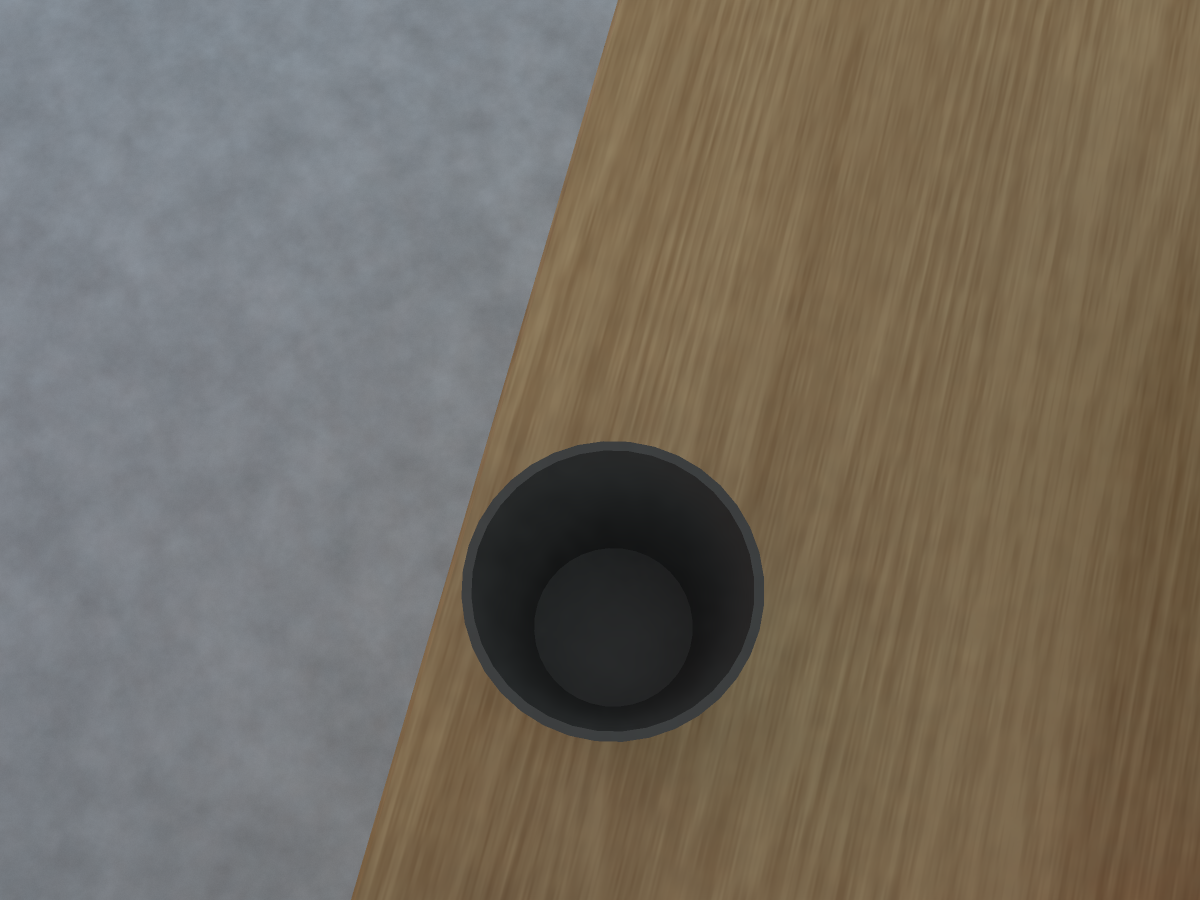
Work out how far the cup at x=613, y=591 is from the camera's viewpoint. No need to be exact.
=> 50 cm.
Please determine how far apart the surface at x=478, y=631 and the cup at x=613, y=591 are. No need to be exact.
=> I get 10 cm.
Any idea how far the surface at x=168, y=562 is from the surface at x=588, y=597? No need to be exact.
=> I get 87 cm.
Camera-to-surface at x=668, y=205 range? No need to be exact.
=> It's 55 cm away.
Is the surface at x=506, y=513 or the surface at x=39, y=653 the nearer one?
=> Looks like the surface at x=506, y=513.
How far off is the surface at x=168, y=562 from whoever took this picture? No need to be exact.
=> I'd estimate 128 cm.
depth of the surface at x=478, y=631
No need to be exact.
=> Around 41 cm.
Roughly how much farther back than the surface at x=588, y=597 is the surface at x=222, y=85? No need to be exact.
=> 90 cm behind.
